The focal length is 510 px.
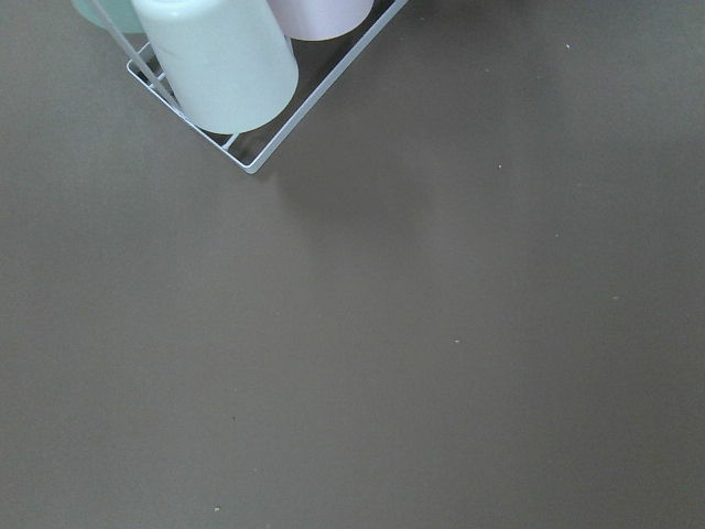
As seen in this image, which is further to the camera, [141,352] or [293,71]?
[141,352]

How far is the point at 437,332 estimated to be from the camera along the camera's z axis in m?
0.371

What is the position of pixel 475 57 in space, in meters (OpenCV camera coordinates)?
(0.095, -0.164, 0.400)

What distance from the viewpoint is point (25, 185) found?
40.7 cm

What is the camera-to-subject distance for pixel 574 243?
1.230 feet

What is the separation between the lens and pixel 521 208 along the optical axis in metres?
0.381

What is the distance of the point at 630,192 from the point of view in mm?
378

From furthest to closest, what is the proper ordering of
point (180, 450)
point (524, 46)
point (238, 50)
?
point (524, 46), point (180, 450), point (238, 50)

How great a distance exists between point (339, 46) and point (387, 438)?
0.988ft

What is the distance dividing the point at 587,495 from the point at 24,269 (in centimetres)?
44.5

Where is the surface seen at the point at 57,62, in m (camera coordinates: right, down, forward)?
(-0.244, -0.169, 0.421)

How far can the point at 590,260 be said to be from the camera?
37.2cm

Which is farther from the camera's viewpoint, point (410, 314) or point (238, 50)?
point (410, 314)

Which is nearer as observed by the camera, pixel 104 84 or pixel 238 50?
pixel 238 50

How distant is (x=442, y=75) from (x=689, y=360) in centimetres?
27.5

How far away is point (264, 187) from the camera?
395 mm

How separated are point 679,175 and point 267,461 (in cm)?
36.6

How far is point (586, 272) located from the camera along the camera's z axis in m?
0.371

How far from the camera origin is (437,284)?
0.376m

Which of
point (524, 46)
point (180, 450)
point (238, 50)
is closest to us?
point (238, 50)

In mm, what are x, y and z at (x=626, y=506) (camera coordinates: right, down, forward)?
(186, 163, 347)

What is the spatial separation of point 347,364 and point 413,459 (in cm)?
8.0

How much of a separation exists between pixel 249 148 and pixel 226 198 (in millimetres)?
44
